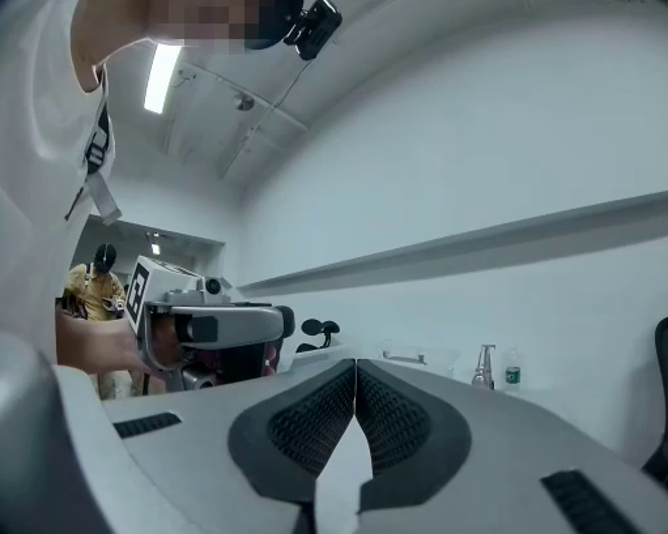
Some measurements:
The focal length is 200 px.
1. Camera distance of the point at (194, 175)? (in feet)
8.3 feet
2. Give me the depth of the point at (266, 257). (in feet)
6.8 feet
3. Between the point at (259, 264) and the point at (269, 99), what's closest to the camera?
The point at (269, 99)
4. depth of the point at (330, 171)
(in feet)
4.8 feet
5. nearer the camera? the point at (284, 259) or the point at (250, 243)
The point at (284, 259)
